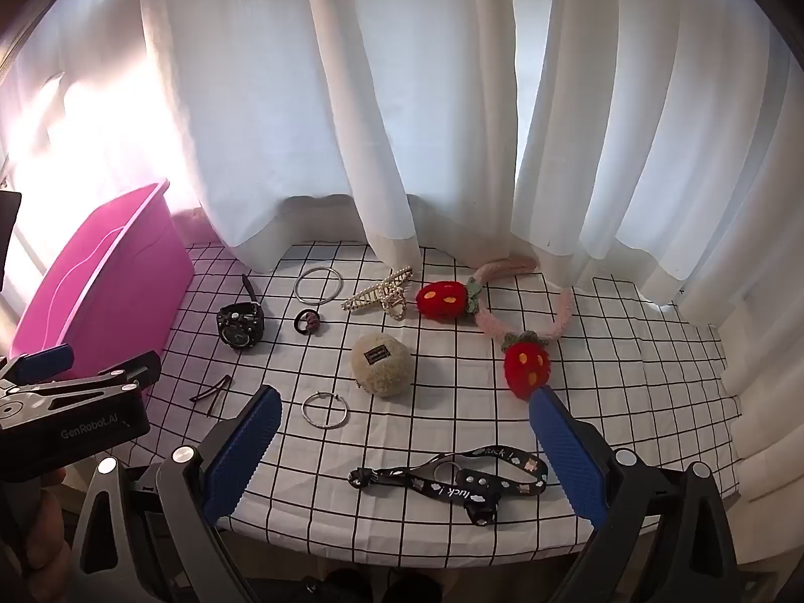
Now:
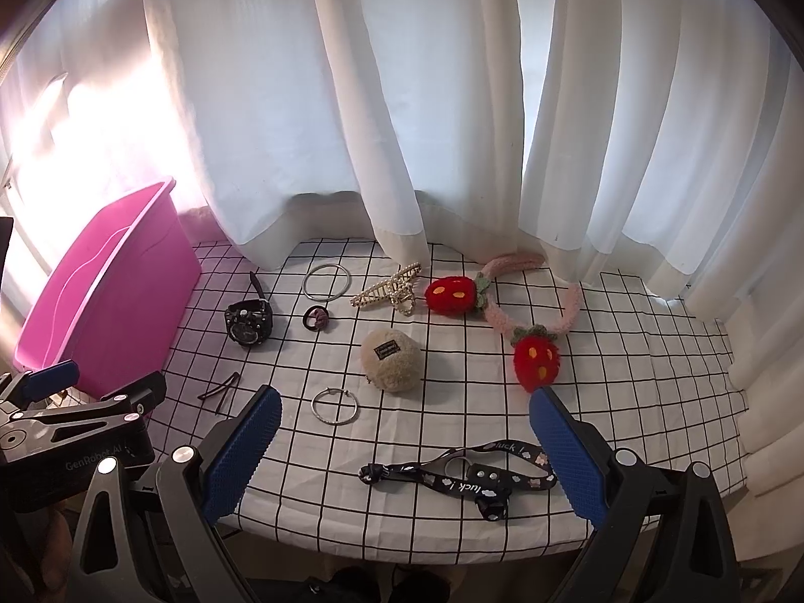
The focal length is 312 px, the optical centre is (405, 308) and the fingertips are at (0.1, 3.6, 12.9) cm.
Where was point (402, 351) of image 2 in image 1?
[392, 356]
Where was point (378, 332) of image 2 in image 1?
[368, 336]
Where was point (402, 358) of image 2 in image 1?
[392, 363]
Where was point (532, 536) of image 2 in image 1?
[521, 541]
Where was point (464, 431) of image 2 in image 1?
[454, 436]
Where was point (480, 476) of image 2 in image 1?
[470, 481]
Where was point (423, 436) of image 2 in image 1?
[412, 441]
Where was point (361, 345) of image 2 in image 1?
[351, 349]
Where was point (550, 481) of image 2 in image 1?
[539, 487]
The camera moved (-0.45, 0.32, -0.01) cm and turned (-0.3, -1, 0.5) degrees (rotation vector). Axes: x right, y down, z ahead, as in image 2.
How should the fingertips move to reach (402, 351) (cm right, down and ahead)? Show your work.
Match in image 1: (392, 356)
Lens distortion: small
With the camera's turn undone = (392, 356) rotated by (0.3, 1, -0.5) degrees = (398, 354)
Disparity in x = 398 - 402 = -4 px, too small to triangulate
Estimated depth ~ 32.9 cm
Right of the camera = (x - centre x) * depth / focal length = (402 - 405) * 32.9 / 312 = -0.3 cm
Down from the camera = (y - centre y) * depth / focal length = (351 - 308) * 32.9 / 312 = 4.5 cm
Offset = (right, down, depth) - fingertips = (-0.3, 4.5, 32.9) - (0.1, 3.6, 12.9) = (-0.4, 0.9, 20.0) cm
Between the fingers? no
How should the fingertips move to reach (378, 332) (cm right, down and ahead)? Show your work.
Match in image 1: (368, 336)
Lens distortion: small
With the camera's turn undone = (368, 336) rotated by (0.3, 1, -0.5) degrees = (374, 335)
Disparity in x = 374 - 378 = -4 px, too small to triangulate
Estimated depth ~ 35.2 cm
Right of the camera = (x - centre x) * depth / focal length = (378 - 405) * 35.2 / 312 = -3.0 cm
Down from the camera = (y - centre y) * depth / focal length = (332 - 308) * 35.2 / 312 = 2.7 cm
Offset = (right, down, depth) - fingertips = (-3.0, 2.7, 35.2) - (0.1, 3.6, 12.9) = (-3.1, -0.9, 22.3) cm
Between the fingers? no
